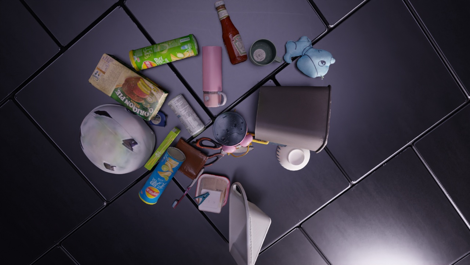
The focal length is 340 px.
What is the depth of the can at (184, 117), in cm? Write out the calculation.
Opposite edges: (173, 97), (199, 132)
True span across the line of sight ≈ 14.8 cm
Span in the image = √((199 − 173)² + (132 − 97)²) = 44 px
Depth = focal length × true span ÷ span in the image = 340 × 14.8 ÷ 44 = 114.4 cm
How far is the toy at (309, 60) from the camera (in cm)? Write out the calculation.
Opposite edges: (286, 42), (327, 71)
True span across the line of sight ≈ 16.9 cm
Span in the image = √((327 − 286)² + (71 − 42)²) = 50 px
Depth = focal length × true span ÷ span in the image = 340 × 16.9 ÷ 50 = 114.9 cm
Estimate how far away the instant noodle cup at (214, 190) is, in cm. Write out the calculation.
Opposite edges: (215, 175), (209, 212)
True span across the line of sight ≈ 13.0 cm
Span in the image = √((215 − 209)² + (212 − 175)²) = 37 px
Depth = focal length × true span ÷ span in the image = 340 × 13.0 ÷ 37 = 119.5 cm
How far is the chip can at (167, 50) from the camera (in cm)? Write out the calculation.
Opposite edges: (130, 61), (197, 43)
True span across the line of sight ≈ 22.8 cm
Span in the image = √((197 − 130)² + (61 − 43)²) = 69 px
Depth = focal length × true span ÷ span in the image = 340 × 22.8 ÷ 69 = 112.3 cm
